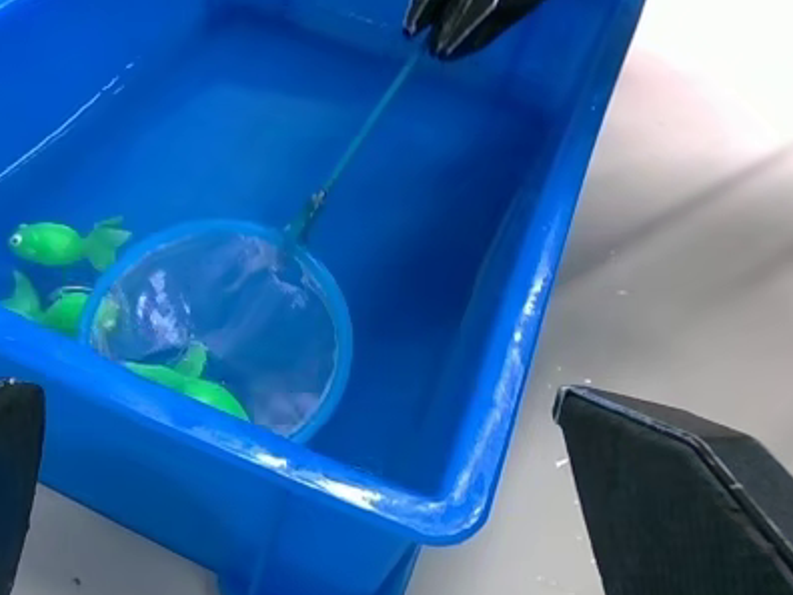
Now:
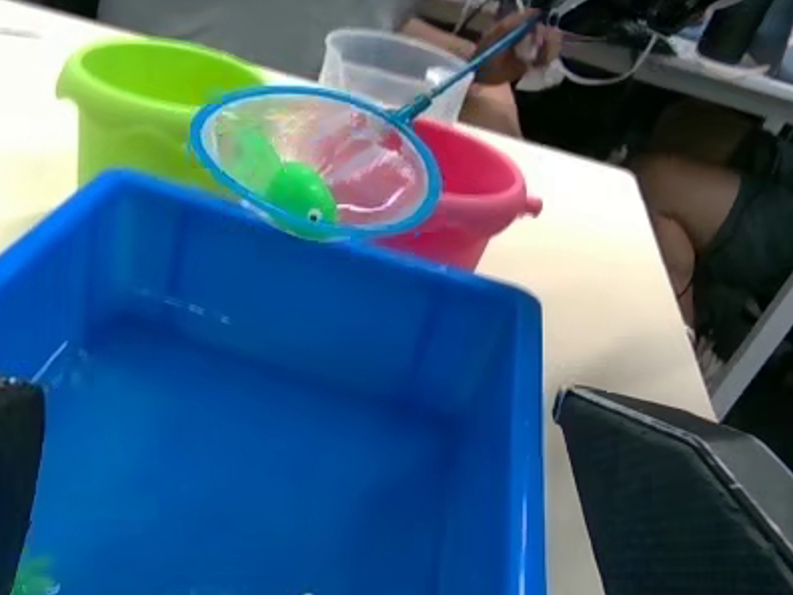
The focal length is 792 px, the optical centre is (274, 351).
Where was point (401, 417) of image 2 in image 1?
[495, 120]
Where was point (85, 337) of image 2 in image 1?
[205, 22]
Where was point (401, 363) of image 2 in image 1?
[501, 63]
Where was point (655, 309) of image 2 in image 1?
out of view
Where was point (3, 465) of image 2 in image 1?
on the gripper
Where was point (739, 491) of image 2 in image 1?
on the gripper
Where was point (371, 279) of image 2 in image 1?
out of view
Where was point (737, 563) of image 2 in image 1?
on the gripper
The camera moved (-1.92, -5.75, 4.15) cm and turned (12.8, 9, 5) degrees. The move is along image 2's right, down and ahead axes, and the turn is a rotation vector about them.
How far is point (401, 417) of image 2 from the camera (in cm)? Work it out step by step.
Same point in image 1: (495, 120)
Lens distortion: small
Corrected for the turn = (495, 120) rotated by (-12.8, -9, -5) degrees = (347, 295)
Shift in y = 295 - 417 = -122 px
Pixels from centre = 295 - 351 = -56 px
Depth = (focal length × move down - pixels from centre × move ahead) / shift = (792 × (-5.75) - (-56) × 4.15) / (-122) = (-4554 - (-232.4)) / (-122) = -4321.6 / (-122) = 35.4 cm
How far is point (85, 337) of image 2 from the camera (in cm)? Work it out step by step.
Same point in image 1: (205, 22)
Lens distortion: small
Corrected for the turn = (205, 22) rotated by (-12.8, -9, -5) degrees = (65, 221)
Shift in y = 221 - 337 = -116 px
Pixels from centre = 221 - 351 = -130 px
Depth = (focal length × move down - pixels from centre × move ahead) / shift = (792 × (-5.75) - (-130) × 4.15) / (-116) = (-4554 - (-539.5)) / (-116) = -4014.5 / (-116) = 34.6 cm
